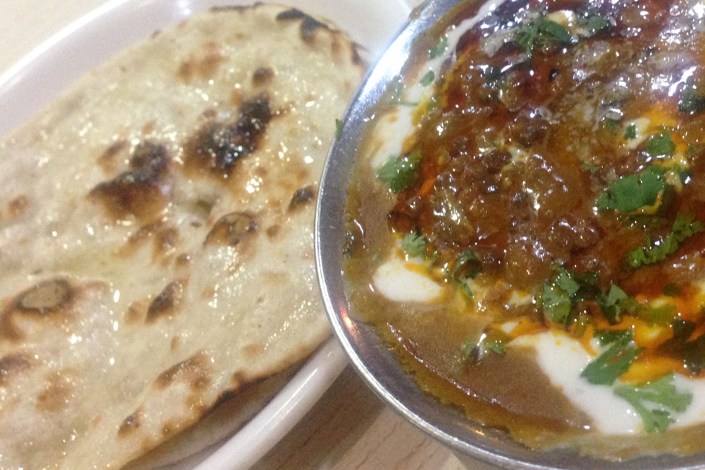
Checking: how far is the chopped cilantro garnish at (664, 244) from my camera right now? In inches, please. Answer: 8 inches
